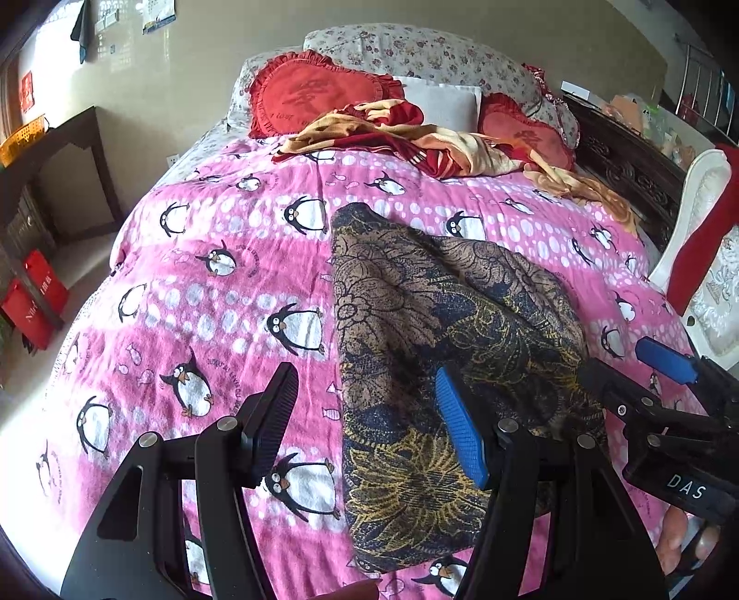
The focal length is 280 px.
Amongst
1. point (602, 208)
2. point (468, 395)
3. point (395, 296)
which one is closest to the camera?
point (468, 395)

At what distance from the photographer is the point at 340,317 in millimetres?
203

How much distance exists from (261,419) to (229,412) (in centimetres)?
14.0

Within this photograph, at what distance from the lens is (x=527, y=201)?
0.36 metres

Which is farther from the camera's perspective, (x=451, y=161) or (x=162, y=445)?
(x=451, y=161)

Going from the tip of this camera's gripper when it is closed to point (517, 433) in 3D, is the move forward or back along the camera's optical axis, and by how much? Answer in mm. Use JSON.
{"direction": "back", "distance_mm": 61}

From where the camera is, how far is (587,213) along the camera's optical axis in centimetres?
38.2

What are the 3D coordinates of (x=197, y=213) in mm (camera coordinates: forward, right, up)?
(305, -214, 113)

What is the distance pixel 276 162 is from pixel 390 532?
0.45 meters

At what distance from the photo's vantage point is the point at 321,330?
0.25 m

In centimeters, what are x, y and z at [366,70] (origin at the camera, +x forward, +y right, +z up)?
(66.9, 0.1, 72.3)

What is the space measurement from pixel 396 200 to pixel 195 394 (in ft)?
0.95

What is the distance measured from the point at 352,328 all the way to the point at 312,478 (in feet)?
0.37

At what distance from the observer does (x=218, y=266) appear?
266mm

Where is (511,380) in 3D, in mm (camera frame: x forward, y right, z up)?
(186, 108, -58)

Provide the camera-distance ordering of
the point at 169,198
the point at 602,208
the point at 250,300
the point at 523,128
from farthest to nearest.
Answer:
1. the point at 523,128
2. the point at 602,208
3. the point at 169,198
4. the point at 250,300

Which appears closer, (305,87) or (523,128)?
(305,87)

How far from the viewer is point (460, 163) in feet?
1.24

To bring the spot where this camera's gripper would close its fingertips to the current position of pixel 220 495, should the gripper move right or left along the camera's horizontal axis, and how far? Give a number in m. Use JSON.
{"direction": "left", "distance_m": 0.034}

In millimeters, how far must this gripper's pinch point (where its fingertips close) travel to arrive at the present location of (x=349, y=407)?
44

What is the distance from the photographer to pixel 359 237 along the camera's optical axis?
24.9 cm

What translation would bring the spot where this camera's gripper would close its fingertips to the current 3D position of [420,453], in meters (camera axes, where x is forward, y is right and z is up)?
(0.018, 0.032, -0.054)

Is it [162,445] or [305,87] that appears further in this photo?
[305,87]

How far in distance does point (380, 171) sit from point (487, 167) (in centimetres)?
19.1

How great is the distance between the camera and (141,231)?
304 mm

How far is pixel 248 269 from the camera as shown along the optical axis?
10.76 inches

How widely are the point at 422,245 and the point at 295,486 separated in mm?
231
